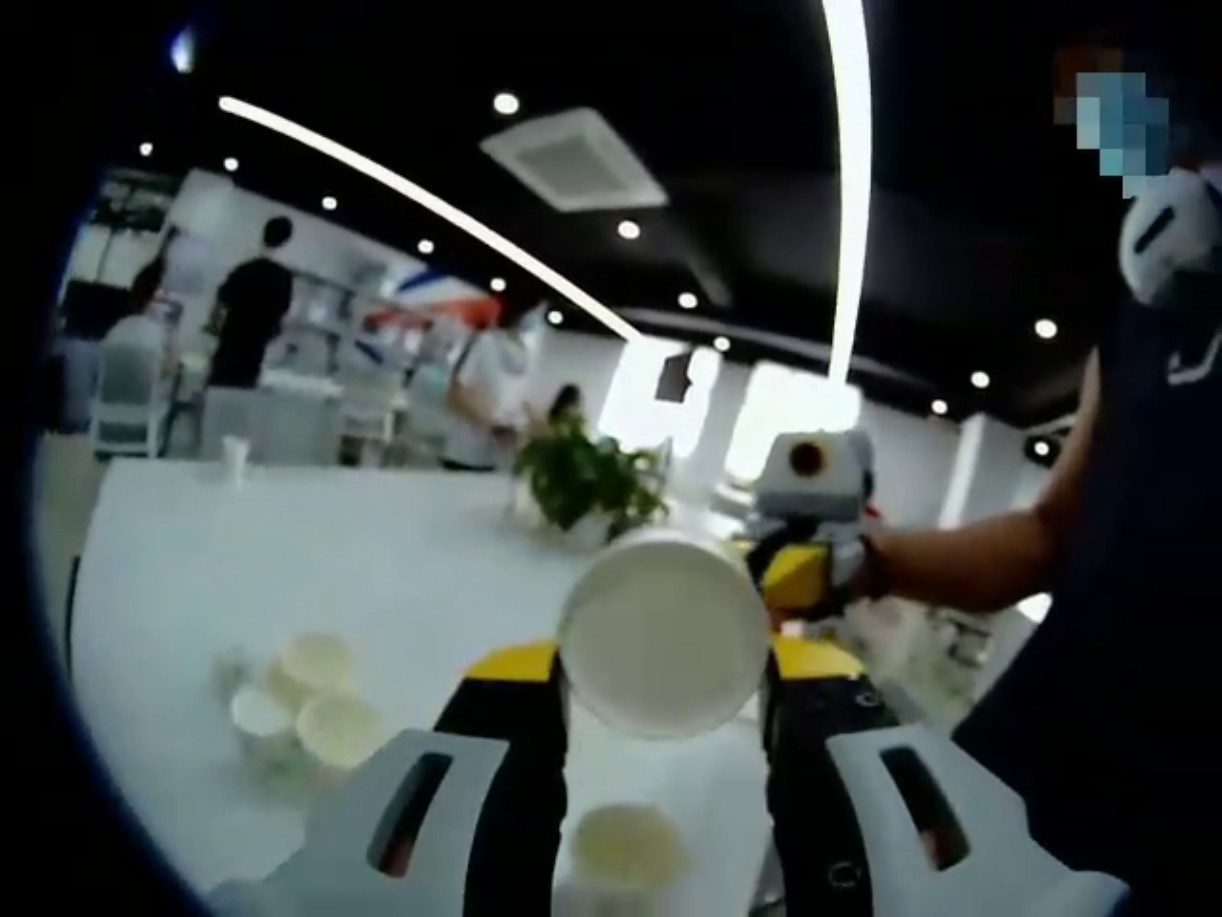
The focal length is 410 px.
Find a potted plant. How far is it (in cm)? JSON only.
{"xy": [579, 478], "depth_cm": 86.5}
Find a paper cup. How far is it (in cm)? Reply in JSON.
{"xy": [663, 639], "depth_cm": 9.1}
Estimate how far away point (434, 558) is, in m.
0.649
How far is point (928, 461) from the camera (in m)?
4.532
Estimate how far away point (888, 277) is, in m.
2.631
